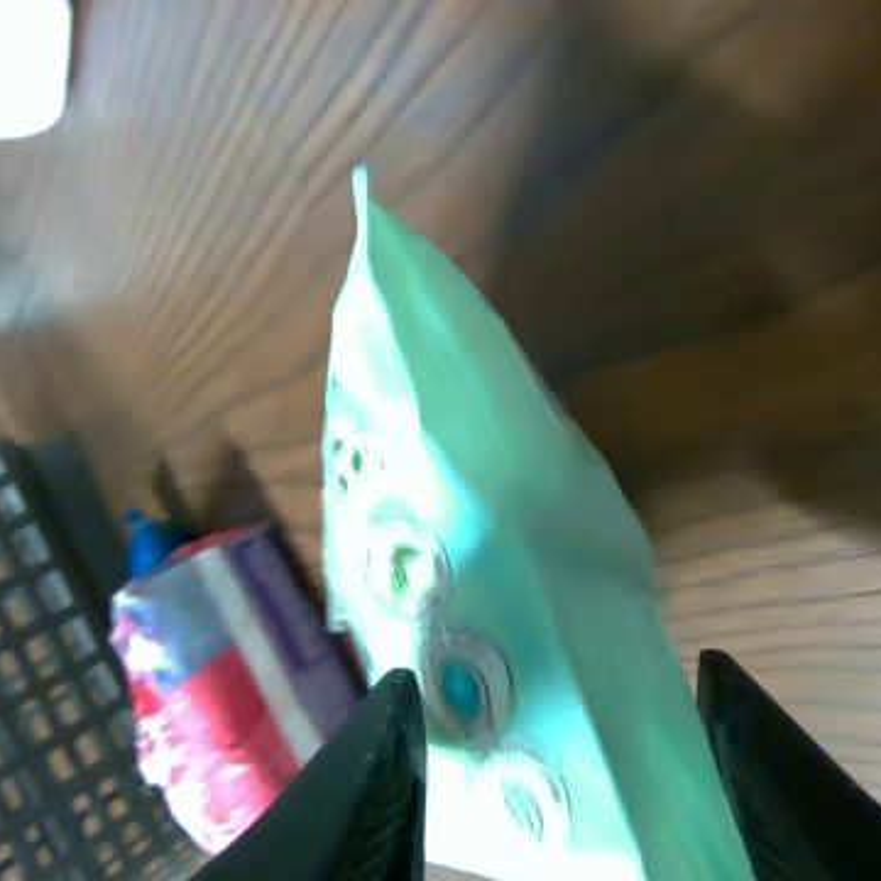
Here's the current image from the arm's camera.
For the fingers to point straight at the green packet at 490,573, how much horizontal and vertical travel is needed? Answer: left by 0.2 inches, then up by 0.7 inches
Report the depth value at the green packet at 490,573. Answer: 3.7 inches
